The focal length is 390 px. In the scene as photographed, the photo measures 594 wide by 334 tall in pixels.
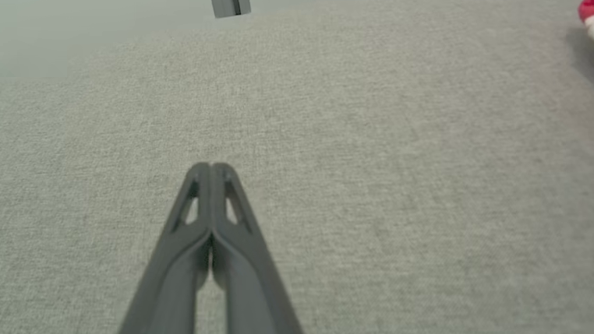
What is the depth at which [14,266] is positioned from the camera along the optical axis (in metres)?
0.158

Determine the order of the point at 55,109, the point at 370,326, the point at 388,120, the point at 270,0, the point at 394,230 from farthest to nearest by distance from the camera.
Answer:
the point at 270,0 → the point at 55,109 → the point at 388,120 → the point at 394,230 → the point at 370,326

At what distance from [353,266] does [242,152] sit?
0.271 ft

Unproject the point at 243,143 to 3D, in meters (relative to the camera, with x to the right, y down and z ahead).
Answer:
(-0.029, -0.013, 0.206)

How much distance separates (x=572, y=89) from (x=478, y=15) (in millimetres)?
99

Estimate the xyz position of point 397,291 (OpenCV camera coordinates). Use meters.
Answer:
(0.035, 0.044, 0.147)

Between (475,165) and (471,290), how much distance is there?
0.061m

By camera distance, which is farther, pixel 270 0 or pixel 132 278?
pixel 270 0

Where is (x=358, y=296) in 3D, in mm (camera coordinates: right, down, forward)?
(21, 46, 146)

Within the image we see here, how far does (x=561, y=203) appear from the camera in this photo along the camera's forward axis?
0.562 ft

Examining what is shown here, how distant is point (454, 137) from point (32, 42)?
75.7cm

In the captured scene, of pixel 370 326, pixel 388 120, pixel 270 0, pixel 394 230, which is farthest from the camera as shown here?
pixel 270 0

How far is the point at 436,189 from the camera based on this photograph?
0.585ft

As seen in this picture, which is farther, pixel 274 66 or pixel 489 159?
pixel 274 66

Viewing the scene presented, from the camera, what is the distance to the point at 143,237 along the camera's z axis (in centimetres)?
16.6

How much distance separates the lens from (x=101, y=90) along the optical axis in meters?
0.269

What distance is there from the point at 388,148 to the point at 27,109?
261 mm

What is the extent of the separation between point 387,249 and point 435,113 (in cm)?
8.8

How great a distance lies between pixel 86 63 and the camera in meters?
0.318

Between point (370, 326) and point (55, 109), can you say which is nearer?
point (370, 326)

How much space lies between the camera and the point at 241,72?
0.263 m

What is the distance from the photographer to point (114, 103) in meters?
0.251

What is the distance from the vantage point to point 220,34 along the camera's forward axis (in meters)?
0.326
